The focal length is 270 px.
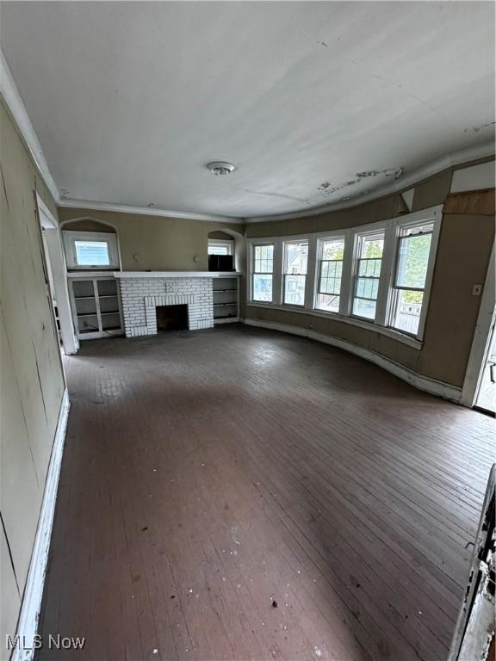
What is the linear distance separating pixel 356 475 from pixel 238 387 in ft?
6.06

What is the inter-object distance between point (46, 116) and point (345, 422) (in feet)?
12.8

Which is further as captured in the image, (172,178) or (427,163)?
(172,178)

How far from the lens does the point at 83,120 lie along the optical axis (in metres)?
2.34

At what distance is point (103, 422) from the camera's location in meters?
2.80

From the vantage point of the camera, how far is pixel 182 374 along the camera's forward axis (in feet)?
13.3

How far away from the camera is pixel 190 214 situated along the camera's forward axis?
21.0 ft

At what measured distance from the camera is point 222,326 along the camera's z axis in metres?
7.29

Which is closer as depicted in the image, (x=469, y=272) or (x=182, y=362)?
(x=469, y=272)

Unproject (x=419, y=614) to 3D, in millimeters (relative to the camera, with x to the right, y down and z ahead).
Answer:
(805, 1330, 1262)

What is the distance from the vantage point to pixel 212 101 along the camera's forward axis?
206 centimetres

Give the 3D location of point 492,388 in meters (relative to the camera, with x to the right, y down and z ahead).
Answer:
(3.17, 0.75, 3.49)

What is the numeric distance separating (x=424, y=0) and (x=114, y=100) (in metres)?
2.02

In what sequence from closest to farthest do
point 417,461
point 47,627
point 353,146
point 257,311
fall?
point 47,627 < point 417,461 < point 353,146 < point 257,311

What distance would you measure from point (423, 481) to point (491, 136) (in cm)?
318

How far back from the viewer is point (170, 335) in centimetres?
634

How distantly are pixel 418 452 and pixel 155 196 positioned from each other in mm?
5345

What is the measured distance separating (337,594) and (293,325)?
5425mm

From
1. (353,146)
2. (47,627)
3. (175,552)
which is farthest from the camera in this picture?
(353,146)

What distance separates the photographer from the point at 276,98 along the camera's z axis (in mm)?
2016

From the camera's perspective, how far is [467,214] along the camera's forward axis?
2939mm

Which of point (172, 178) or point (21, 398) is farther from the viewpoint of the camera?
point (172, 178)

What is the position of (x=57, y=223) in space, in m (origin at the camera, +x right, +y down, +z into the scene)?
(-3.18, -1.79, 4.49)
